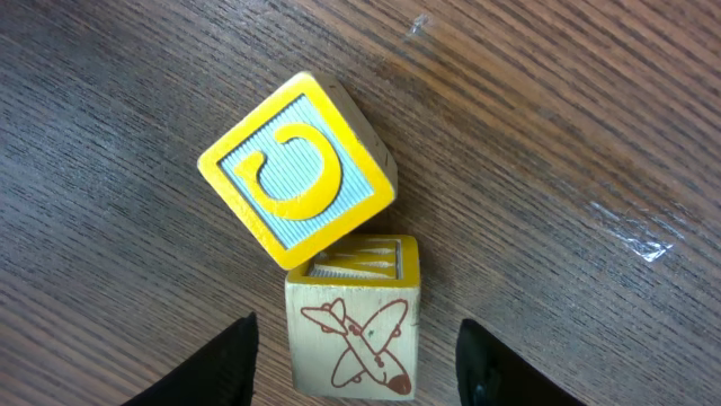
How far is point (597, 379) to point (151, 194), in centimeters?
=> 14.7
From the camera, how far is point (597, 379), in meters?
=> 0.112
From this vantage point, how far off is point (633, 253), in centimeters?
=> 9.9
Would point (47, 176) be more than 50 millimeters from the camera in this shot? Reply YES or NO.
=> YES
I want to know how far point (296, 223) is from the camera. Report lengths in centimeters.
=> 7.3
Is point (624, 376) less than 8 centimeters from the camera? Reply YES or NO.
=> NO
